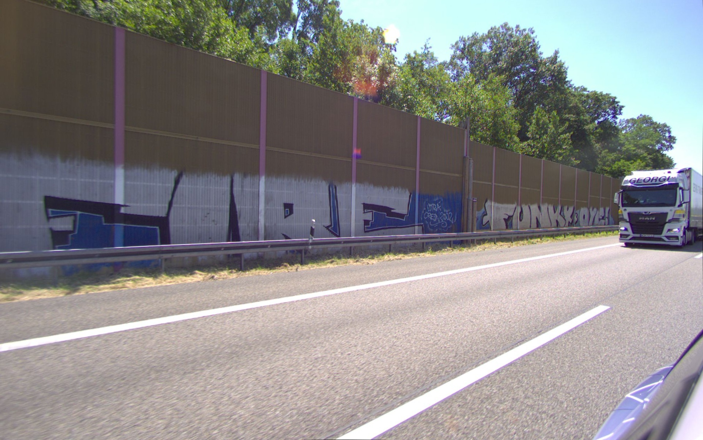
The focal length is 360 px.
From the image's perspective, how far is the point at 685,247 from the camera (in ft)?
57.7

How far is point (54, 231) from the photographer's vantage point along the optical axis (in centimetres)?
850

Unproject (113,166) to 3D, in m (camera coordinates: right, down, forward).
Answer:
(-5.93, -1.21, 9.24)

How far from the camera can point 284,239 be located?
1250 centimetres

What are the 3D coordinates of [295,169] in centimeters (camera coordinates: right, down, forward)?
(-178, -154, 1270)

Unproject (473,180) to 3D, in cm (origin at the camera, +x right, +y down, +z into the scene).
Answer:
(682, -182, 1956)

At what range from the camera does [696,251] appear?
50.7ft

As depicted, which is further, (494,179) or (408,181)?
(494,179)

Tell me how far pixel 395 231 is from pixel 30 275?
12.2 metres

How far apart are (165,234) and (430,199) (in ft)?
39.0

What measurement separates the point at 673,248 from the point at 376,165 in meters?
14.7

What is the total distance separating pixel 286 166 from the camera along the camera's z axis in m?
12.4

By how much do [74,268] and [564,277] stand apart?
38.8ft

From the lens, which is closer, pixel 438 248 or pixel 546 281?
pixel 546 281

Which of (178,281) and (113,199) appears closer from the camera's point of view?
(178,281)

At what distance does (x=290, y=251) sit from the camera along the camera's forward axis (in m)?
12.7

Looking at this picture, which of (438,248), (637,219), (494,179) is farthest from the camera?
(494,179)

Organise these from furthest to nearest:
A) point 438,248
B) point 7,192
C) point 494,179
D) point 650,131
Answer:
1. point 650,131
2. point 494,179
3. point 438,248
4. point 7,192

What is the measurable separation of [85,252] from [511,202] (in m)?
25.5

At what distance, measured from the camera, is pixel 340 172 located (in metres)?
14.0

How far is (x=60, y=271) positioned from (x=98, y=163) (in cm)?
261

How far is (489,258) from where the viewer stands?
12.8 meters

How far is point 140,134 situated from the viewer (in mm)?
9561
